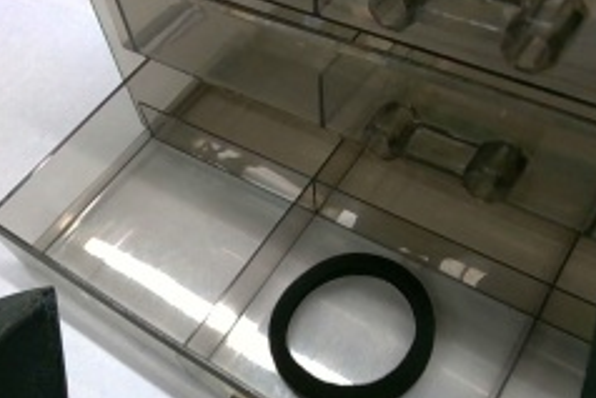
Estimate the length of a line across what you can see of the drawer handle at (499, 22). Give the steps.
Real span ≈ 3.4 cm
Opposite edges: (368, 3), (571, 33)
Span in pixels = √((571 - 368)² + (33 - 3)²) = 205 px
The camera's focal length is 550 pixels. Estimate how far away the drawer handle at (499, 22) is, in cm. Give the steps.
Distance from the camera = focal length × real span / span in pixels = 550 × 3.4 / 205 = 9.1 cm
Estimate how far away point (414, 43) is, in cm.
11.1
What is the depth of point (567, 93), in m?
0.099
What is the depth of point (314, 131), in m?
0.161
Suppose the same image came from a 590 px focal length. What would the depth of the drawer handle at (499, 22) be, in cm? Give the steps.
Distance from the camera = focal length × real span / span in pixels = 590 × 3.4 / 205 = 9.8 cm
